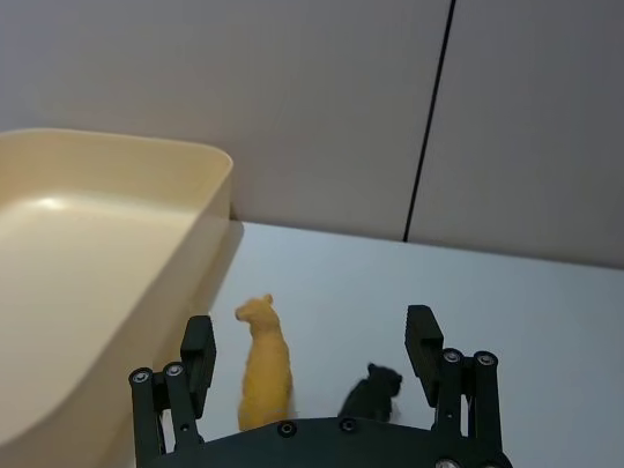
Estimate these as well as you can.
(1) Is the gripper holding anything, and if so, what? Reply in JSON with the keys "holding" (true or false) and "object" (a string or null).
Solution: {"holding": false, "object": null}
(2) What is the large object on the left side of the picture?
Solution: It is a cream-coloured plastic bin with an open top.
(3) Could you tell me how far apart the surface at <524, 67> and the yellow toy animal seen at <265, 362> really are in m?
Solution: 0.307
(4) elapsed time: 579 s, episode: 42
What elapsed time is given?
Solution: The elapsed time given is 579 s.
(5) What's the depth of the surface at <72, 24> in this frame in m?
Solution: 0.400
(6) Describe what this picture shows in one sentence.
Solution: An open black gripper faces a yellow toy animal and a smaller black toy animal on a white surface, with a cream plastic bin to the left and a pale wall behind.
